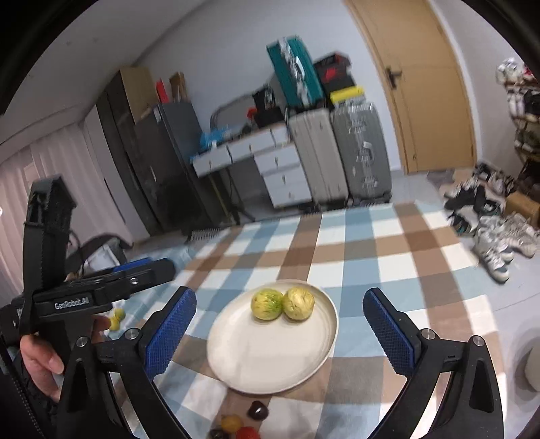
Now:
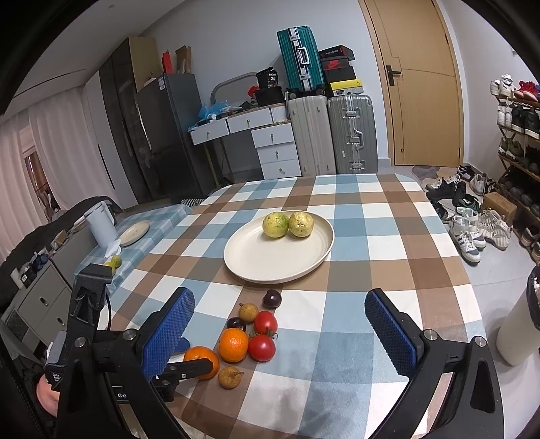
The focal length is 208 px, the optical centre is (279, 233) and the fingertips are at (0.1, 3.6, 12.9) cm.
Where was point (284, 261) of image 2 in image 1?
[276, 359]
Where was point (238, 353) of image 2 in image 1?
out of view
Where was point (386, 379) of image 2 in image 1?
out of view
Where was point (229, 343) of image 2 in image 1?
out of view
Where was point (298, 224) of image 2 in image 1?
[292, 306]
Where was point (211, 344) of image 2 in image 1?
out of view
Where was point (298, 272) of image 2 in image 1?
[290, 377]
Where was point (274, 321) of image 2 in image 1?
out of view
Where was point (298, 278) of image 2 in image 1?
[289, 388]
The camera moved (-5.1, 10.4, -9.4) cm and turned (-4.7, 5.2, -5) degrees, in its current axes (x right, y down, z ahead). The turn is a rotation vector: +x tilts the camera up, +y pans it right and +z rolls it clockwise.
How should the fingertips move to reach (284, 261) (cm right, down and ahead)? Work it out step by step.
Same point in image 1: (276, 359)
Lens distortion: too large to triangulate
Depth ≈ 36.4 cm
Right of the camera = (x − centre x) × depth / focal length = (284 − 279) × 36.4 / 208 = 0.9 cm
Down from the camera = (y − centre y) × depth / focal length = (261 − 233) × 36.4 / 208 = 4.9 cm
Offset = (right, down, depth) − fingertips = (0.9, 4.9, 36.4) − (0.1, 3.6, 12.9) = (0.8, 1.3, 23.5) cm
Between the fingers? no
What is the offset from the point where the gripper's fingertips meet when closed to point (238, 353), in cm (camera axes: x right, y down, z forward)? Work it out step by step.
Same point in image 1: out of view, so can't triangulate
Depth ≈ 20.9 cm
Right of the camera ≈ -4.8 cm
Down from the camera ≈ 14.0 cm
Offset = (right, down, depth) − fingertips = (-4.8, 14.0, 20.9) − (0.1, 3.6, 12.9) = (-4.9, 10.4, 8.0) cm
Between the fingers? no
